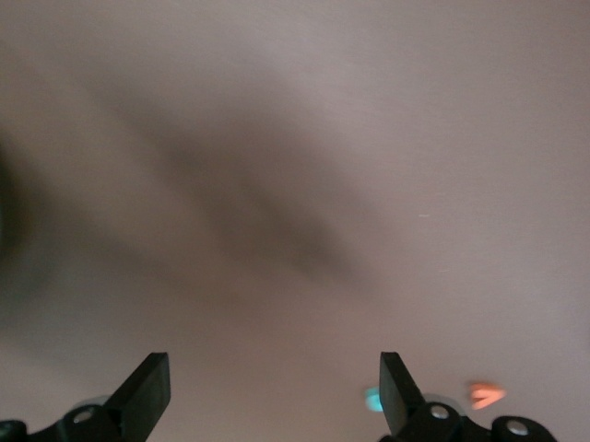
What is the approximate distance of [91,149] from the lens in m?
0.221

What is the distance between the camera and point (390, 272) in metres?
0.263

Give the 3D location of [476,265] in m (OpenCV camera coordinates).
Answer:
(0.133, 0.030, 0.265)

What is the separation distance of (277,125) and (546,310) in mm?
255

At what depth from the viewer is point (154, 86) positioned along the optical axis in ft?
0.688

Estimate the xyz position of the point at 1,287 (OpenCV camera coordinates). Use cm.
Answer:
(-21.2, 4.5, 25.3)

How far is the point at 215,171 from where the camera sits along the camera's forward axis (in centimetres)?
23.0

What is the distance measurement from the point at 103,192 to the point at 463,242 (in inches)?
9.83

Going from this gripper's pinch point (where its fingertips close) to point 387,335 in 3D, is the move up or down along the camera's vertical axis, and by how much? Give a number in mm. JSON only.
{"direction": "down", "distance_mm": 26}

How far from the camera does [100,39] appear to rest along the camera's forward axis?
0.200 metres

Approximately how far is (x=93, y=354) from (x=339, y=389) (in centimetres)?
20.1

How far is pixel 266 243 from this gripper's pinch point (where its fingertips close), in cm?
10.0

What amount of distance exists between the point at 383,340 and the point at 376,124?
16.9 centimetres

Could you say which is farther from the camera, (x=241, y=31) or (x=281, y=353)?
(x=281, y=353)

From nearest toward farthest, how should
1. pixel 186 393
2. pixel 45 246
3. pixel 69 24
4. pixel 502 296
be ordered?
pixel 69 24 < pixel 45 246 < pixel 502 296 < pixel 186 393

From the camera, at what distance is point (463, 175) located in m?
0.239

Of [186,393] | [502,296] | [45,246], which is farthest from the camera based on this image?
[186,393]

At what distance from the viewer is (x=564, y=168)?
0.787 ft

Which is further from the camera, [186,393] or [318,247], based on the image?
[186,393]

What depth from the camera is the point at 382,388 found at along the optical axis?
145mm

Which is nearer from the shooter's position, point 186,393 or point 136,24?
point 136,24

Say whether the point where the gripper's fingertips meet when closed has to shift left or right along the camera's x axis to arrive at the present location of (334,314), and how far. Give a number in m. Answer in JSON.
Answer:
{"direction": "right", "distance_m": 0.038}

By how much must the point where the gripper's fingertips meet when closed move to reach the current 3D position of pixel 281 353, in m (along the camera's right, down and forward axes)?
(-0.003, 0.041, 0.122)

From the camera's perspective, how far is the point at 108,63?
0.671 ft

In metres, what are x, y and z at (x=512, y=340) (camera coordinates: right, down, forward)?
(0.177, 0.095, 0.292)

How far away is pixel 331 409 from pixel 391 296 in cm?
12.2

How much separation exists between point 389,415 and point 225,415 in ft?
0.728
